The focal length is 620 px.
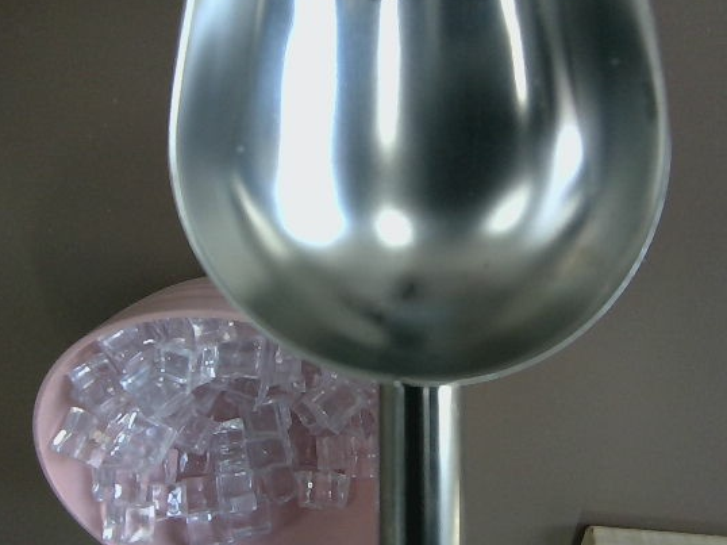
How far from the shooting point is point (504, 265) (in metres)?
0.12

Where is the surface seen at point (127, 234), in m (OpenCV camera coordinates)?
(-0.133, -0.021, 0.353)

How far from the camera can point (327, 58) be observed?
0.14 metres

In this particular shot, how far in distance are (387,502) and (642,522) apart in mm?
385

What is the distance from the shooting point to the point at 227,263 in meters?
0.13

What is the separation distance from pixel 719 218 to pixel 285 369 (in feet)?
0.75

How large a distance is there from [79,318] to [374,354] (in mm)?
320

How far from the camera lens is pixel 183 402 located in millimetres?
315

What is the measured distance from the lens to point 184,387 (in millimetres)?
290

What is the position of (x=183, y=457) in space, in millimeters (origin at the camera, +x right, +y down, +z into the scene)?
(-102, 105, 352)

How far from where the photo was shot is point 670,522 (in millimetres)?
419

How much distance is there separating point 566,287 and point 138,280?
29.9 cm

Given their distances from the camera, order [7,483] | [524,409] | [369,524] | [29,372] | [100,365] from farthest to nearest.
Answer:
[7,483], [29,372], [524,409], [369,524], [100,365]

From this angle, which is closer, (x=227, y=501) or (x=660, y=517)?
(x=227, y=501)

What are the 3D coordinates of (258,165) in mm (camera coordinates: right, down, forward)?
(-22, -23, 132)

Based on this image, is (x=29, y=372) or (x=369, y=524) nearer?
(x=369, y=524)

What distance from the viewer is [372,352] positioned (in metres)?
0.12

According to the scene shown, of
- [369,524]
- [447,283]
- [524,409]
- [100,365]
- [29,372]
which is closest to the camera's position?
[447,283]

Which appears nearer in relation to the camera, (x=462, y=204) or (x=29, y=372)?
(x=462, y=204)

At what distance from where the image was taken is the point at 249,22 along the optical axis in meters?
0.13

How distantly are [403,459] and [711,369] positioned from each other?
12.35 inches

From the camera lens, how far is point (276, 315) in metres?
0.13

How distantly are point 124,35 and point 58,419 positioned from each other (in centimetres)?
18.8
